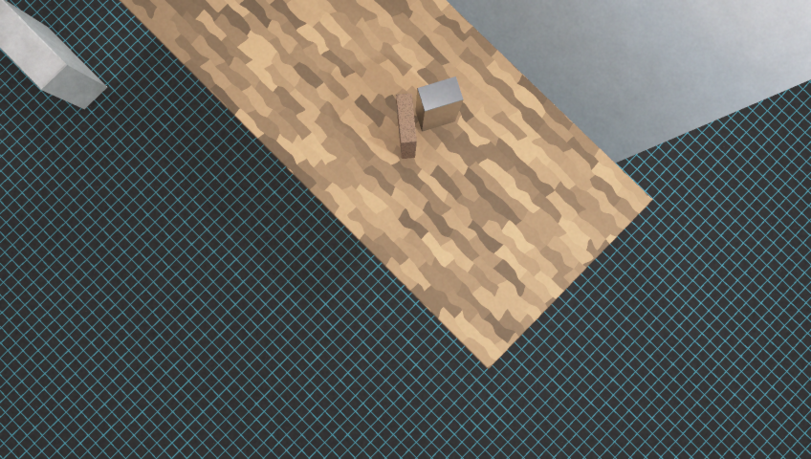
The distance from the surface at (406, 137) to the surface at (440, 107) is 3 inches.
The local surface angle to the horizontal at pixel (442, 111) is 90°.
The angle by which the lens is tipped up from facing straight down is 3°.
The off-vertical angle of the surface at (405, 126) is 90°.
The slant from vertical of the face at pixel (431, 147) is 90°.
